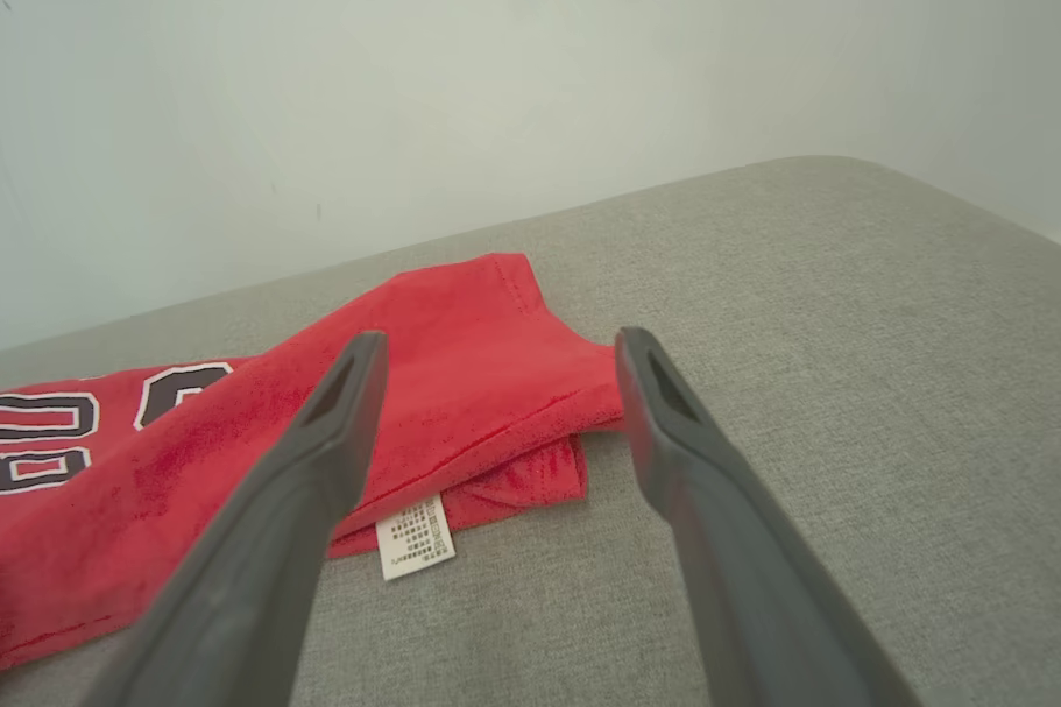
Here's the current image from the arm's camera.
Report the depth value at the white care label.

around 20.9 centimetres

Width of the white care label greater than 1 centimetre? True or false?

true

